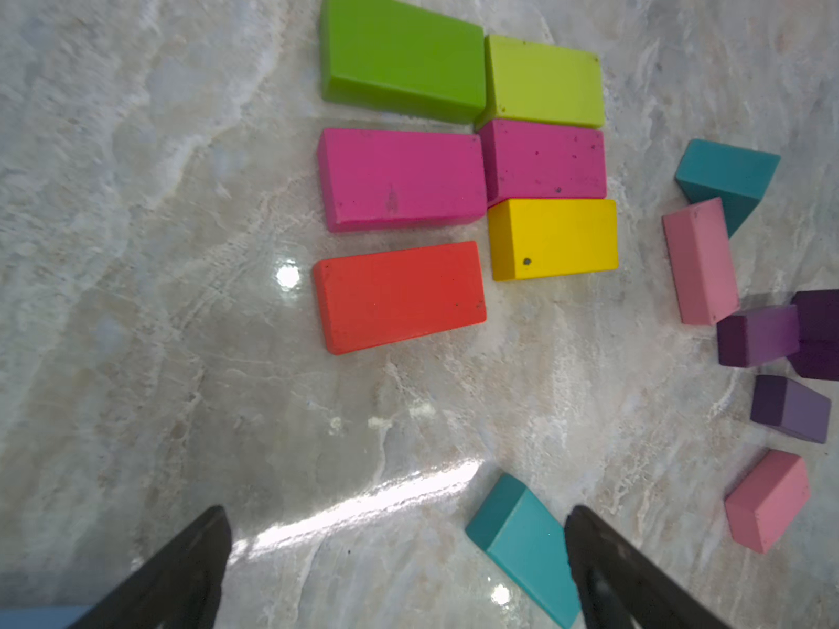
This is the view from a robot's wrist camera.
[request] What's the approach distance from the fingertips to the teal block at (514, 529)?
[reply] Still 2.7 cm.
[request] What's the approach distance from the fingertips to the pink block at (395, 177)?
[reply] Still 6.7 cm.
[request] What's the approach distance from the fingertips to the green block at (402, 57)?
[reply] Still 8.5 cm.
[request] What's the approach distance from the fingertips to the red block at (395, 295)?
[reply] Still 5.0 cm.
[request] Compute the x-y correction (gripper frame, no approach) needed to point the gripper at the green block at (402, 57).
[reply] Shift 0.1 cm to the right and 10.9 cm up.
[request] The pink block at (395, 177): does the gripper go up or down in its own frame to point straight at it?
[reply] In the gripper frame, the vertical direction toward the pink block at (395, 177) is up.
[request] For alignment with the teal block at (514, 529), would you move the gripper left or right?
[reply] From what I can see, right.
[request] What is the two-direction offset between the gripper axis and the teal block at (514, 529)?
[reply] The in-plane displacement from the gripper axis to the teal block at (514, 529) amounts to 4.5 cm to the right and 4.4 cm down.
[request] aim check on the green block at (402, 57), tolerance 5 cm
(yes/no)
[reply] no
